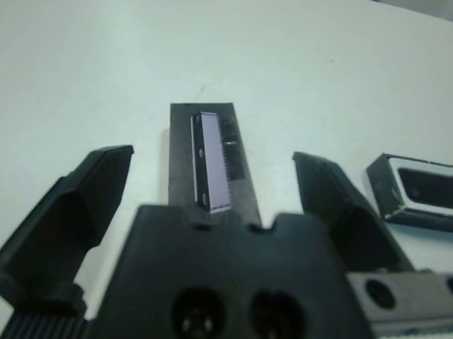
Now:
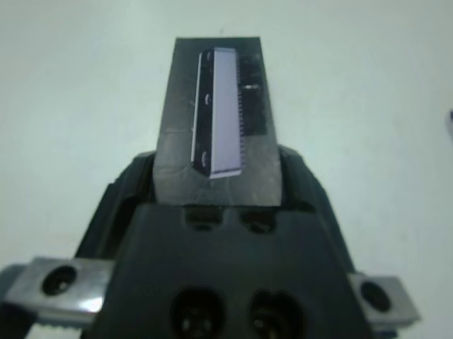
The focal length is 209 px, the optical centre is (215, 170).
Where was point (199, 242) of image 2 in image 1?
on the gripper
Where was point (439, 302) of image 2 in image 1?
hidden
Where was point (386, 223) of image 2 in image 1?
hidden
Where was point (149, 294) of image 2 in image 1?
on the gripper
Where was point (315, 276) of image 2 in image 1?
on the gripper
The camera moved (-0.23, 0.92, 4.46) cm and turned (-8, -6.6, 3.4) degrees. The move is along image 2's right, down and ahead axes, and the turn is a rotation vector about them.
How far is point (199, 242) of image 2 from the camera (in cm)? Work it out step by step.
Match in image 1: it moves with the camera, so can't triangulate
Depth by eye ≈ 5.1 cm
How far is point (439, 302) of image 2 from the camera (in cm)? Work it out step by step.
Match in image 1: hidden, so can't triangulate
Depth by eye ≈ 10.2 cm
